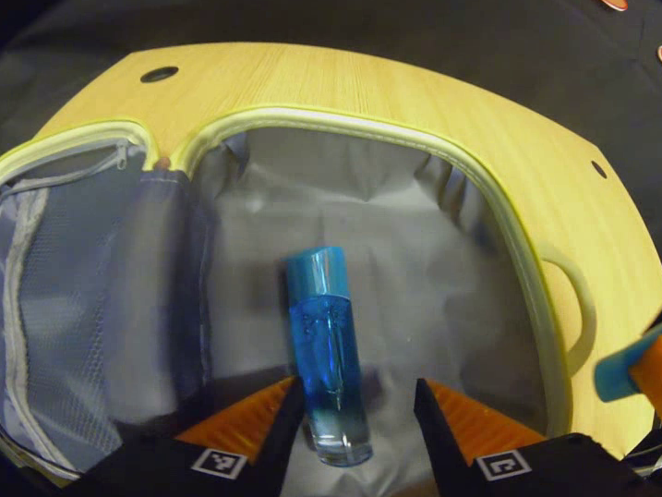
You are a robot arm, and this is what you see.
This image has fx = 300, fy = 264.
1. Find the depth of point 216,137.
about 17.1 cm
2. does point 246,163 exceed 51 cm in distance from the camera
no
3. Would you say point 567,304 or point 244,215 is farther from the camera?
point 567,304
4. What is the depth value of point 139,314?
about 10.9 cm
